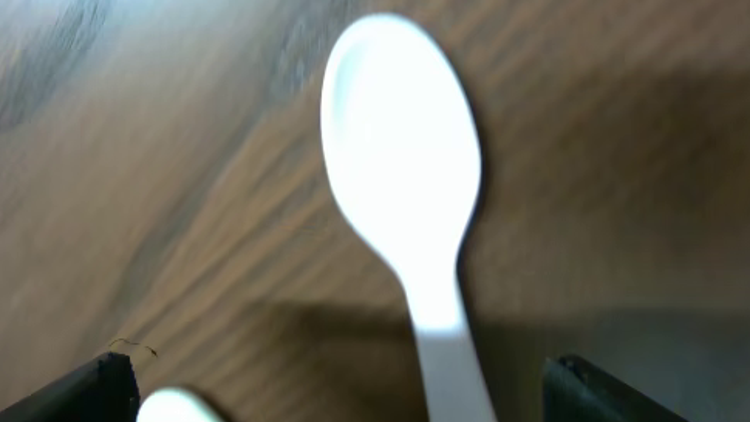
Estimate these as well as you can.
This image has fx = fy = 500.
Along its own axes, the gripper should go toward the white spoon near (398, 129) by 16 millimeters to the right and 37 millimeters up.
The fingertips would come level with the white spoon near (398, 129) after a forward move of 40 millimeters.
